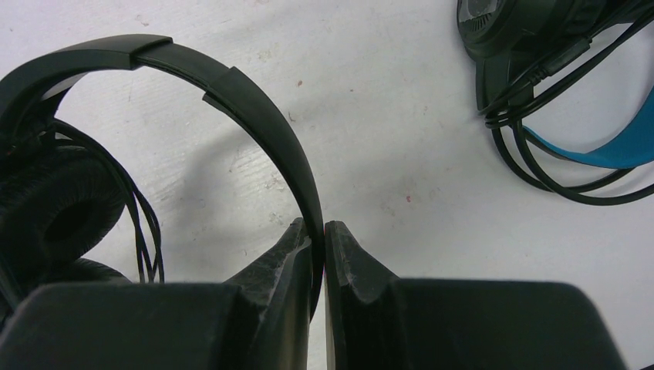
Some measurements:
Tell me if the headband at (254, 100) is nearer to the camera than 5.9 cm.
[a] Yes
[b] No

b

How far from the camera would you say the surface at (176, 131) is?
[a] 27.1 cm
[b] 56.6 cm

a

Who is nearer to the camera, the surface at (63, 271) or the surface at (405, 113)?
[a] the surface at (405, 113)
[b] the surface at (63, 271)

b

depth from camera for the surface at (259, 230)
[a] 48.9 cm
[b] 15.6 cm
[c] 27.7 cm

c

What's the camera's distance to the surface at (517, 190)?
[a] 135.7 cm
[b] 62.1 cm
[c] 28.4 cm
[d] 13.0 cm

c

